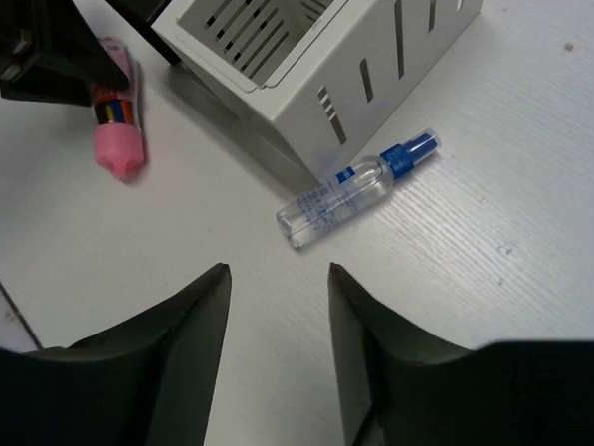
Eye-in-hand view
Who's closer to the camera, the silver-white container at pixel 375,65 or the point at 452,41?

silver-white container at pixel 375,65

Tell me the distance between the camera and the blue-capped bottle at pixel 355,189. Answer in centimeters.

28.4

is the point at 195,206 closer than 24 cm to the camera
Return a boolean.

False

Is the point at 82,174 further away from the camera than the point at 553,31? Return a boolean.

True

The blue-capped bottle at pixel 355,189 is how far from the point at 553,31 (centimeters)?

19.0

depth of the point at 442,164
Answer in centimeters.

29.4

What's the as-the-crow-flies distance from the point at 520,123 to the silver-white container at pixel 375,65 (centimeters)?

12.7

